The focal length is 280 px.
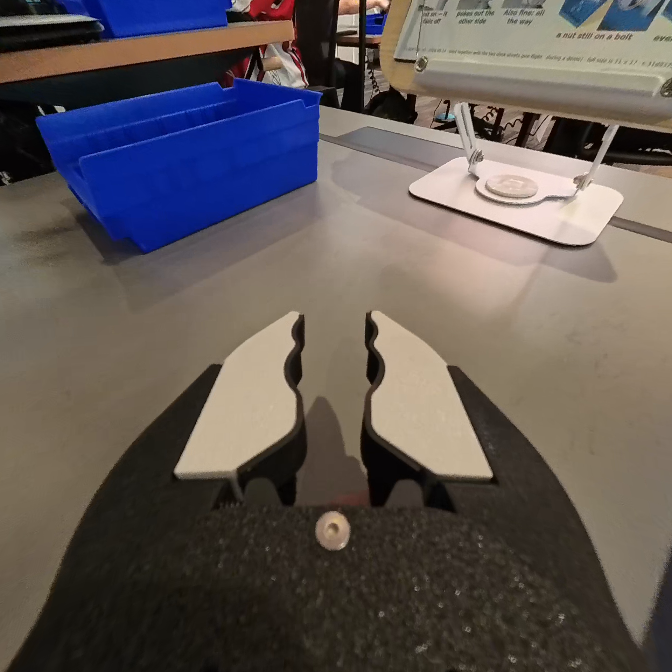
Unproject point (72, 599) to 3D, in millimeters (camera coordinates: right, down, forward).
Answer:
(-42, 42, 45)

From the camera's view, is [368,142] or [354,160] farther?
[368,142]

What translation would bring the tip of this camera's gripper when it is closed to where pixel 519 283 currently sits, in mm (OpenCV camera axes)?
(173, -39, 121)

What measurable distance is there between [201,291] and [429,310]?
21.9 centimetres

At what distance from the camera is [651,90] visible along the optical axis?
186mm

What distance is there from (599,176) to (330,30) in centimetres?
131.5

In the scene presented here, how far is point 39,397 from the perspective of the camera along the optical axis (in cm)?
20.8

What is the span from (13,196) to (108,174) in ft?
1.202

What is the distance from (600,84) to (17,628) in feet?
1.520

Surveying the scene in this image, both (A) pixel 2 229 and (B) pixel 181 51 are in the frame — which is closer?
(A) pixel 2 229

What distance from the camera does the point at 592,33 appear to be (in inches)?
8.31

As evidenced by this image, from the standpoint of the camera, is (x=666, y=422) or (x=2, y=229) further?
(x=2, y=229)

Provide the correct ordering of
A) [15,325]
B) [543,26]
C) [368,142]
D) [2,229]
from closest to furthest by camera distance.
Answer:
[543,26], [15,325], [2,229], [368,142]

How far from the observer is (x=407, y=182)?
0.415m

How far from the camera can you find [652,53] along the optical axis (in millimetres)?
195

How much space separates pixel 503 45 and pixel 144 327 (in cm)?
39.8

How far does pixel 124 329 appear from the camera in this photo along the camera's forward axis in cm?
25.0

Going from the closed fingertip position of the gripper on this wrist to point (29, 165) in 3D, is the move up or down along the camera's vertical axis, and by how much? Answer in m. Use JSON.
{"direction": "up", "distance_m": 0.383}

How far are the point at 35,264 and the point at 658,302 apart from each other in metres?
0.625

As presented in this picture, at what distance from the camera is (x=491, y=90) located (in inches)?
9.75

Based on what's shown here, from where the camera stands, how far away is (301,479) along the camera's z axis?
0.165m

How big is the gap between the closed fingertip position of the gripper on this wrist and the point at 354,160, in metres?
0.447

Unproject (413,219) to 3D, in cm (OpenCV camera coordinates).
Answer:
(9.5, -14.3, 34.7)

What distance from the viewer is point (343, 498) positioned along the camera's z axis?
0.158m

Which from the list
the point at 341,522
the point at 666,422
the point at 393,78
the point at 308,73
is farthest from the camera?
the point at 308,73

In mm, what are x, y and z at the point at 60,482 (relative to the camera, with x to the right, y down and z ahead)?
(-166, 88, 170)

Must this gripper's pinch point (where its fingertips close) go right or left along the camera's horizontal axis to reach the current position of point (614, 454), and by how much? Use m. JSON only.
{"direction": "right", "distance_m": 0.164}
